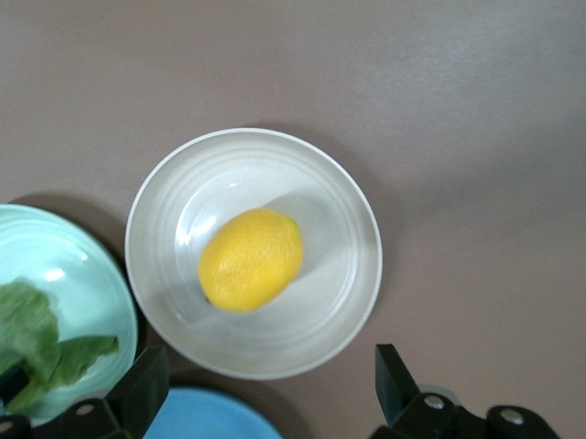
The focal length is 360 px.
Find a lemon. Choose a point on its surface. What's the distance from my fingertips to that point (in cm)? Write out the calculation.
Where the fingertips would meet: pixel (272, 349), depth ≈ 16.4 cm
Lemon: pixel (253, 256), depth ≈ 22.5 cm
Ahead = object depth − fingertip depth = 22.5 − 16.4 = 6.1 cm
Right of the fingertips ≈ -1.6 cm
Down from the fingertips ≈ -3.7 cm
Total distance = √(ahead² + right² + down²) = √(6.1² + (-1.6)² + (-3.7)²) = 7.3 cm
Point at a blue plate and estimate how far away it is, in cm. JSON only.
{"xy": [192, 413], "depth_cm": 31.0}
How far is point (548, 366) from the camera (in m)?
0.28
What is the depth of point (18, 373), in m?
0.30
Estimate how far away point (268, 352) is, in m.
0.29
